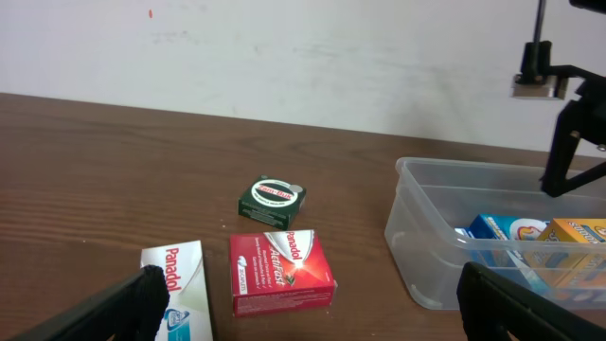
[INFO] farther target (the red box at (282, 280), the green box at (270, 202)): the green box
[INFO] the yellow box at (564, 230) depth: 289mm
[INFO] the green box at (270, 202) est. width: 69mm
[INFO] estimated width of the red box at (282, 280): 85mm
